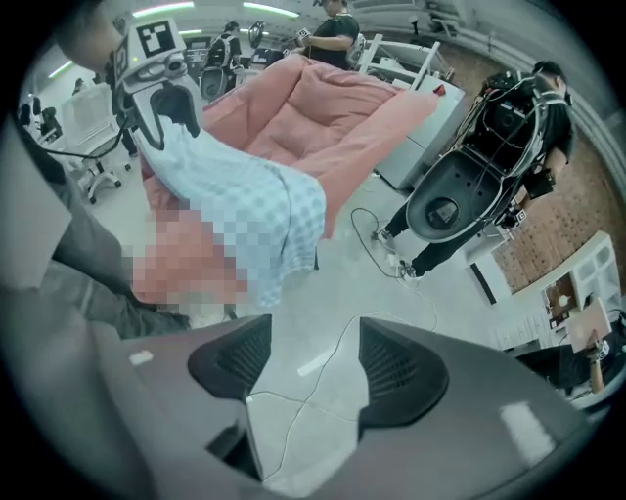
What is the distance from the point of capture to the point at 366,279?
881mm

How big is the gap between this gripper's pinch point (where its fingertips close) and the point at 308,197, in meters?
0.151

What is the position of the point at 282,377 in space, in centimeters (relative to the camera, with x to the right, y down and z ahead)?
(-13.4, 55.2, 48.2)

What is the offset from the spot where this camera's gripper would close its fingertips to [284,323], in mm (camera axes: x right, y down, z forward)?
(-130, 306, 507)

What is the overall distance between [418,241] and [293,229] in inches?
58.11

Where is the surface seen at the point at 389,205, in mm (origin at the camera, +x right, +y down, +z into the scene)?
(847, -438, 1537)

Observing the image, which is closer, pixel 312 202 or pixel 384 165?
pixel 312 202

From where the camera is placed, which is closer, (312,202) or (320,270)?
(312,202)

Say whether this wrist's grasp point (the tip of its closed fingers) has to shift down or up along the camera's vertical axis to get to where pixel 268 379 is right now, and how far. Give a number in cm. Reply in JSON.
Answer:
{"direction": "down", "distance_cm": 50.0}

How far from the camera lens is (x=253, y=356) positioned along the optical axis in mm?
71

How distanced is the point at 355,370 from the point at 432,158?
2481 millimetres

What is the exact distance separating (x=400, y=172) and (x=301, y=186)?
210.7 centimetres

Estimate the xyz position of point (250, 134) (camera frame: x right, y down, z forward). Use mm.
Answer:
(-248, -429, 471)

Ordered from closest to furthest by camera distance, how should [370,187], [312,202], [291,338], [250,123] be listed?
[312,202] < [250,123] < [291,338] < [370,187]

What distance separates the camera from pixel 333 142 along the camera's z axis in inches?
15.17

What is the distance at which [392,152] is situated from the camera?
1701 mm

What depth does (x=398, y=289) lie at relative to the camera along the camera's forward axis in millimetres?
909

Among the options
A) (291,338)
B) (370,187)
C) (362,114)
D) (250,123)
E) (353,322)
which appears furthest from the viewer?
(370,187)

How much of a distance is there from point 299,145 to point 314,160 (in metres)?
0.279

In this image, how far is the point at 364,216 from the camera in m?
1.263

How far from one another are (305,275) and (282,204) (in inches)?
25.08

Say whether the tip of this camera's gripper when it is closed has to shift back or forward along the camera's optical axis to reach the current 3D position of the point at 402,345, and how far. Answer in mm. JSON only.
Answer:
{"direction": "back", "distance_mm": 56}

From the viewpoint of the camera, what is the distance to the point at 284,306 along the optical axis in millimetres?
658

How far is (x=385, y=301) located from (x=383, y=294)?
1.76 inches

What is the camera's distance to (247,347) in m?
0.066

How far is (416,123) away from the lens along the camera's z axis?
23.5 cm

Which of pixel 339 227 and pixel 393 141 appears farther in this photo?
pixel 339 227
